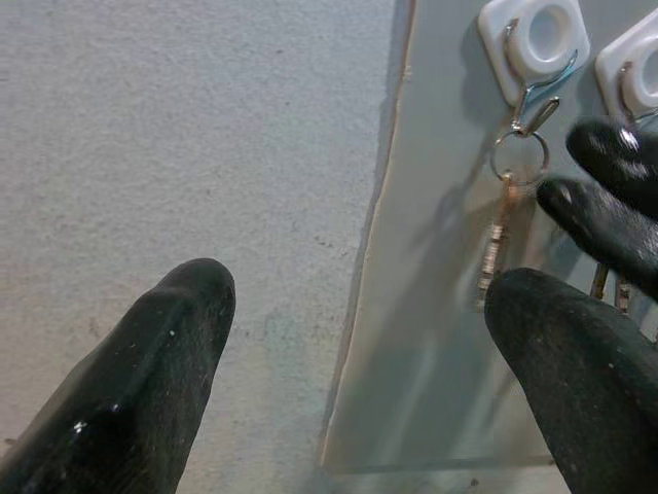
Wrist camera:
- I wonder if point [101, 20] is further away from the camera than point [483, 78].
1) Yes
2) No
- 2
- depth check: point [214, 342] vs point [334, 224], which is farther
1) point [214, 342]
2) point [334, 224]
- 2
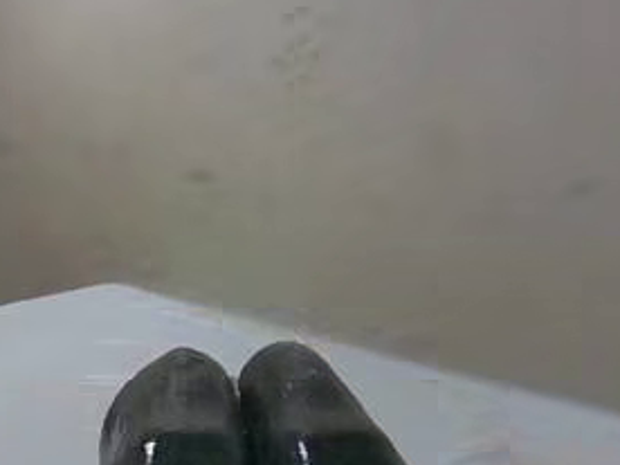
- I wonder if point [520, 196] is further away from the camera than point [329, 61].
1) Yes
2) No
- 2
